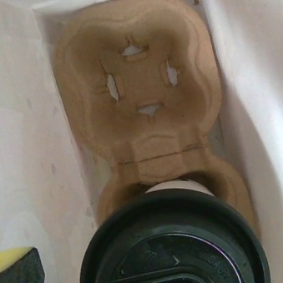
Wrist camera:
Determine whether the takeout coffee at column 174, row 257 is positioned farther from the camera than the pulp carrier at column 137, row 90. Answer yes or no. No
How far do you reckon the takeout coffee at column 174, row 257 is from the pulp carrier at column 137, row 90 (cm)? 14.3 cm
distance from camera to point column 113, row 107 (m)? 0.241 m
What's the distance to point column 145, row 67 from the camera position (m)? 0.246 m
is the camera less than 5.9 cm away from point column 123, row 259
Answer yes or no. No
